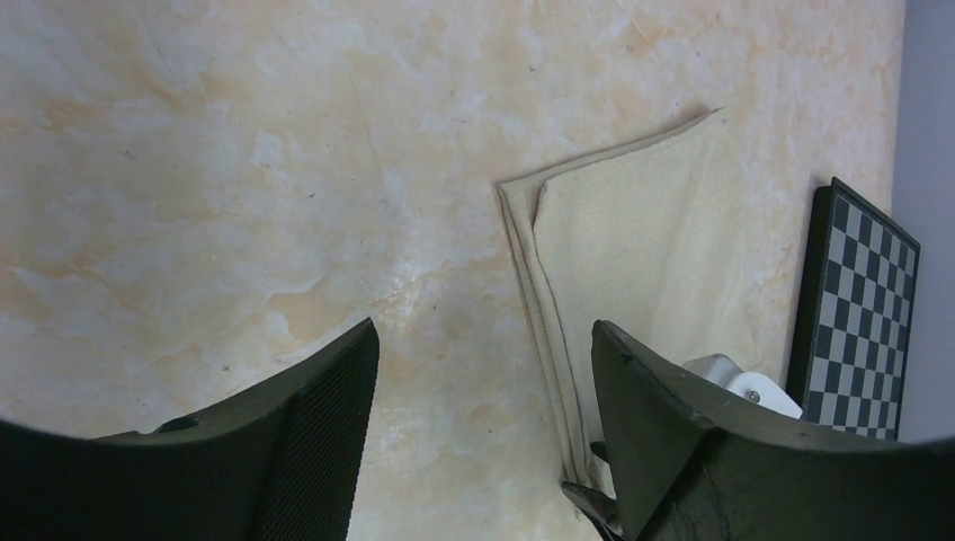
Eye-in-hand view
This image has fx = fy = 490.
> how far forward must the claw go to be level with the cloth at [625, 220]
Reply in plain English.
18.3 cm in the pointing direction.
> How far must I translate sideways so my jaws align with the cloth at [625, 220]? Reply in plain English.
About 10.5 cm right, I think.
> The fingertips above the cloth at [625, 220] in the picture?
No.
